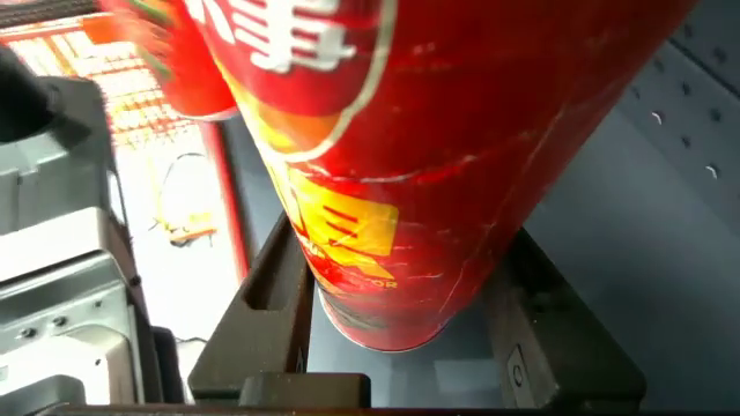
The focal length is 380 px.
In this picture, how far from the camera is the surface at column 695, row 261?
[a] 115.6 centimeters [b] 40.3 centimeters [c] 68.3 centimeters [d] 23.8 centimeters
[d] 23.8 centimeters
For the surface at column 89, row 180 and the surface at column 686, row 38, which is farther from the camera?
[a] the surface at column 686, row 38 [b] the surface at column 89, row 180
[b] the surface at column 89, row 180
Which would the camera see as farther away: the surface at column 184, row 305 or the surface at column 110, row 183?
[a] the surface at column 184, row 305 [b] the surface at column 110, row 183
[a] the surface at column 184, row 305
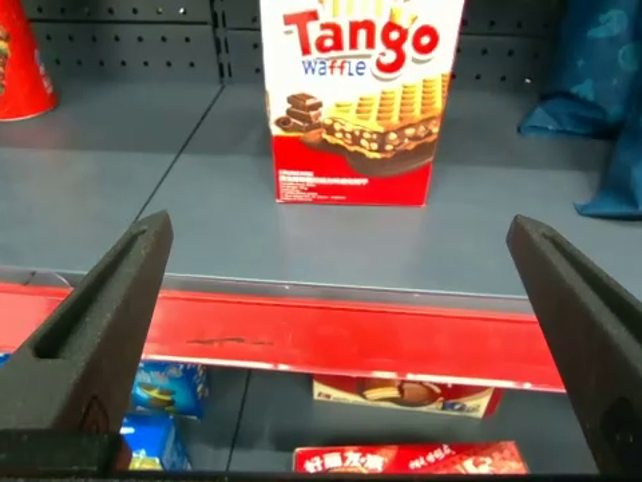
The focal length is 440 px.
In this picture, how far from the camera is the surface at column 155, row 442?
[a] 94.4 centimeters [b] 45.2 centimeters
[b] 45.2 centimeters
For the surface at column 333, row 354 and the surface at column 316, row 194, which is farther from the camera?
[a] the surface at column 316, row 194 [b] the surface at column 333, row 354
[a] the surface at column 316, row 194
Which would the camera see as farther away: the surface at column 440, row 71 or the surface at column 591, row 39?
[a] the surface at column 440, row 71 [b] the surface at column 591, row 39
[b] the surface at column 591, row 39
